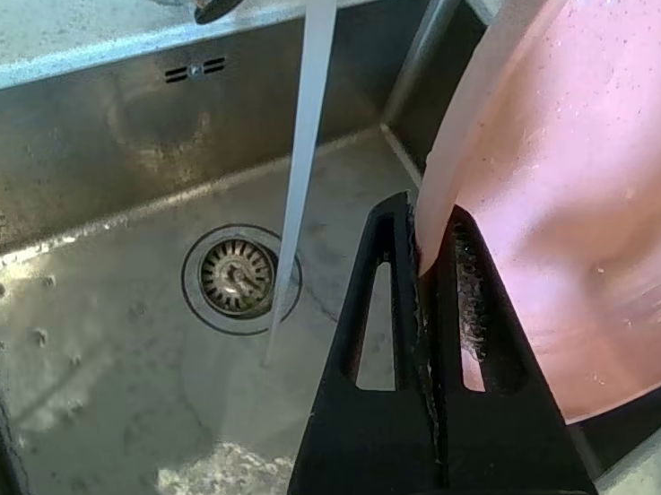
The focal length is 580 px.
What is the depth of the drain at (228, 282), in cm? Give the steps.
True span ≈ 10.8 cm
Endpoints: (223, 331), (234, 224)
Span in pixels = sqrt((234 - 223)^2 + (331 - 224)^2) = 108 px
Distance from the camera = focal length * true span / span in pixels = 580 * 10.8 / 108 = 58.0 cm
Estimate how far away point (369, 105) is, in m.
0.616
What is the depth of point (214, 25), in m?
0.436
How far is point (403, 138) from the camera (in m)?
0.649
